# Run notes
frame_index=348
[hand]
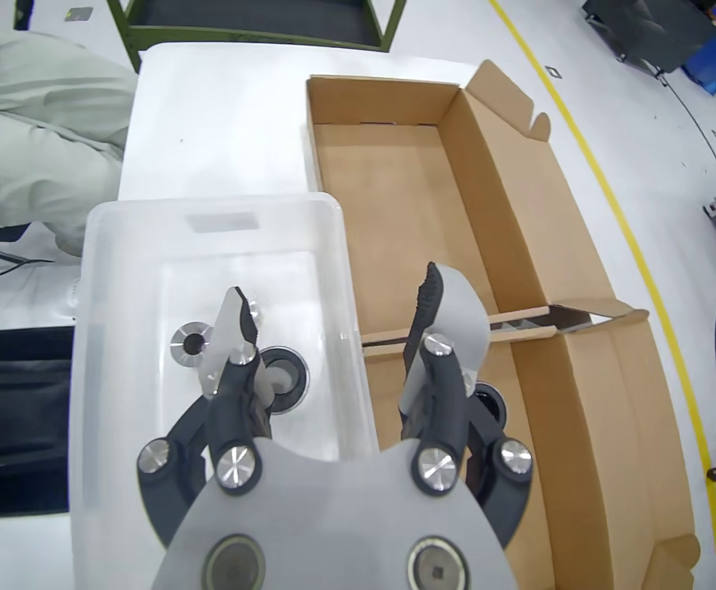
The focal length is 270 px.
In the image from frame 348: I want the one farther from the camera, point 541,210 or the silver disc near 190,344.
Comparing the silver disc near 190,344 and point 541,210, the more distant object is point 541,210.

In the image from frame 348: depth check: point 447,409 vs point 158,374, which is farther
Out of point 447,409 and point 158,374, the one further from the camera is point 158,374.

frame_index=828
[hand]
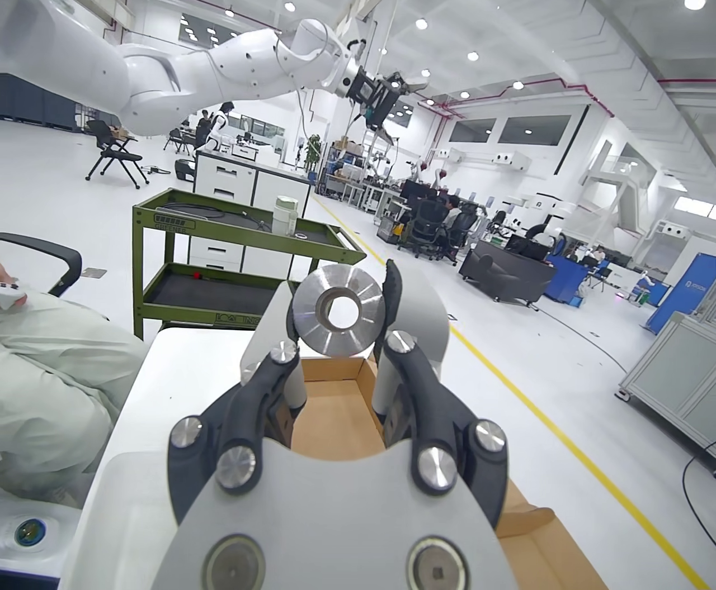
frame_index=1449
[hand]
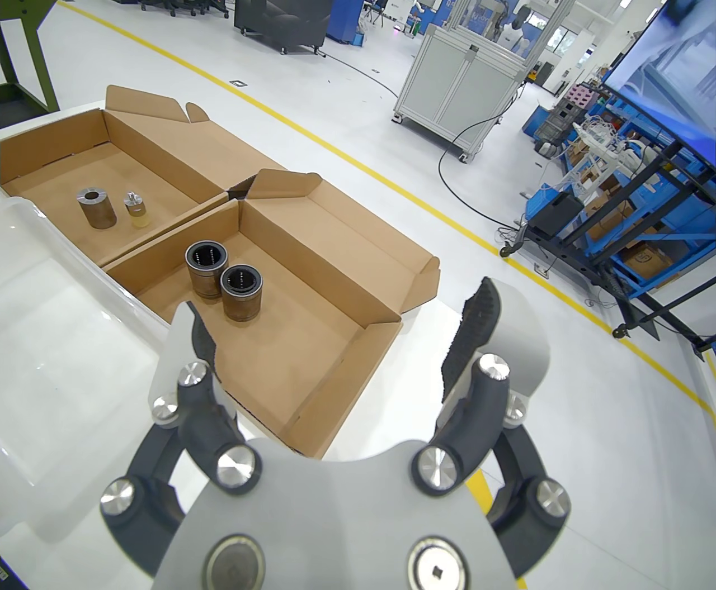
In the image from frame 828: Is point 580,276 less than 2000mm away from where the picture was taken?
no

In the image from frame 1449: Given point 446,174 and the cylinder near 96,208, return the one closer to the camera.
From the camera's viewpoint, the closer of point 446,174 and the cylinder near 96,208 is the cylinder near 96,208.

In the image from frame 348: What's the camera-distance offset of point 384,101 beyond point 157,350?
Compared with point 157,350, point 384,101 is farther from the lens by 101mm.

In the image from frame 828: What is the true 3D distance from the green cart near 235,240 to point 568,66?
The vector from the green cart near 235,240 to point 568,66 has a length of 5690mm.

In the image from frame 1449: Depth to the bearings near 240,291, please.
The camera is separated from the bearings near 240,291 by 340mm.

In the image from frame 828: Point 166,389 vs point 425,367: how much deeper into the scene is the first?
Along the optical axis, point 166,389 lies beyond point 425,367 by 395mm.

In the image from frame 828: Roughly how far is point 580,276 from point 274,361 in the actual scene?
In the real scene, point 580,276 and point 274,361 are separated by 5595mm, point to point.

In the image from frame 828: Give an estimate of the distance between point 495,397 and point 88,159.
The 3D distance between point 495,397 and point 88,159 comes to 5939mm.

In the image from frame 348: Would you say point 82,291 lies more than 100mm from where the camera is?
yes

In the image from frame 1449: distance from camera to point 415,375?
The distance between the lens and point 415,375 is 430mm.

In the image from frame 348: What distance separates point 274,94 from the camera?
Measured from the camera, point 274,94 is 385mm away.

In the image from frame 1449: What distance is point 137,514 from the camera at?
Point 137,514 sits 57mm from the camera.

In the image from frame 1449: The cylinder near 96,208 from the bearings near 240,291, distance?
Taking depth into account, the cylinder near 96,208 and the bearings near 240,291 are 263mm apart.

